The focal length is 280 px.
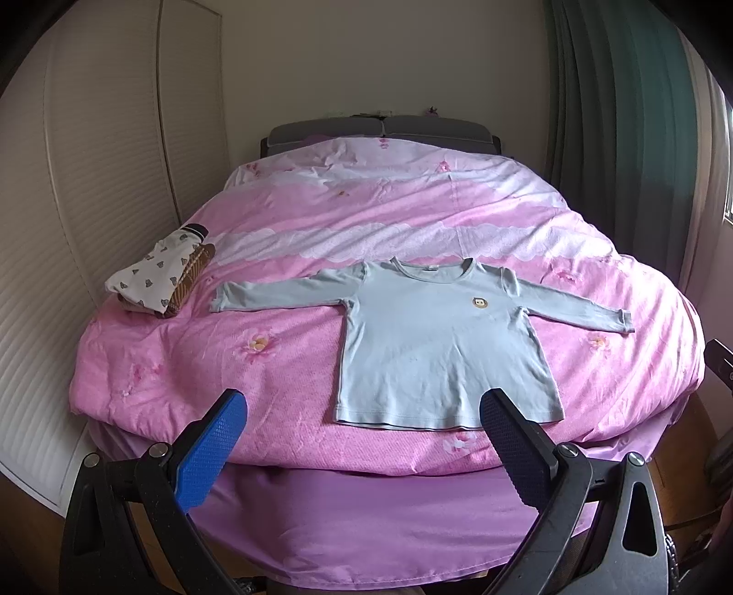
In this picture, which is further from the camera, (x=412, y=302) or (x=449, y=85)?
(x=449, y=85)

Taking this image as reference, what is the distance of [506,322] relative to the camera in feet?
1.48

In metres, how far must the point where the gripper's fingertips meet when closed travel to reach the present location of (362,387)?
0.25

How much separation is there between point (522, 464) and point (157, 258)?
2.435 feet

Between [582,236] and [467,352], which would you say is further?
[582,236]

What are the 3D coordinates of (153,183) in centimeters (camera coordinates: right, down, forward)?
(-126.9, -77.0, 122.6)

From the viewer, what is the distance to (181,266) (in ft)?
1.80

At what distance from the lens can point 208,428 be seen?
3.10 inches

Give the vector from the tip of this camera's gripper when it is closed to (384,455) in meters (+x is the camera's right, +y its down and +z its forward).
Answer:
(0.027, 0.147, 0.188)

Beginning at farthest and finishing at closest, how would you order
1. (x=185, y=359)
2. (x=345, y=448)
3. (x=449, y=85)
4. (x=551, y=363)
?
(x=449, y=85)
(x=185, y=359)
(x=551, y=363)
(x=345, y=448)

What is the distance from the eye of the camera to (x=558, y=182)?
1863 millimetres

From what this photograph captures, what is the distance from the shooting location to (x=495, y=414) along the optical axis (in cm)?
9.4

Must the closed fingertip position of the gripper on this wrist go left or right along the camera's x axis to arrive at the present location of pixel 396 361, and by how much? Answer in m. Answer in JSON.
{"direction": "right", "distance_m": 0.049}

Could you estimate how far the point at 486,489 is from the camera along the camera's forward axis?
0.906 ft

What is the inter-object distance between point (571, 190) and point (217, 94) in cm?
313.4

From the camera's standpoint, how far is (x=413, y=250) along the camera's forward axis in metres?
0.65

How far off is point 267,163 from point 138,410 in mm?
1113

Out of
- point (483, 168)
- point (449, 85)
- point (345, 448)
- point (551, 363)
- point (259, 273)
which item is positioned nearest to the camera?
point (345, 448)

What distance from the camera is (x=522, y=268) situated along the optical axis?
0.57 metres

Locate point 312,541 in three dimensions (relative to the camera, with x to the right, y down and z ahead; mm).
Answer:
(-54, 244, 220)

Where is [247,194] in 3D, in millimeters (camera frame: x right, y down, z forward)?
(-414, -417, 893)

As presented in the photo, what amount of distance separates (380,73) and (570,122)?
1.63 meters

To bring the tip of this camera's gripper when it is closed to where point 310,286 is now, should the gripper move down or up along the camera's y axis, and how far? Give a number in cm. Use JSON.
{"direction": "up", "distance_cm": 8.3}

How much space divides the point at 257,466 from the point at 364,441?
160 millimetres

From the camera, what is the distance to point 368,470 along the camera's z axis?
0.31 meters

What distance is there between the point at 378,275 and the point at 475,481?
16.55 inches
